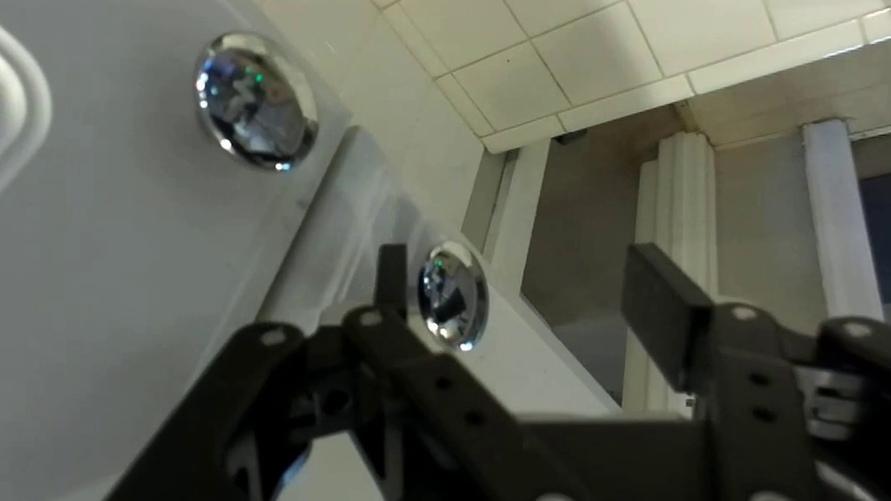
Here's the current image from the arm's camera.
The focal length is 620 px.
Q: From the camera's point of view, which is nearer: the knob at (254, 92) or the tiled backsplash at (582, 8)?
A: The knob.
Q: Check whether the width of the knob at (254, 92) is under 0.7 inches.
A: No.
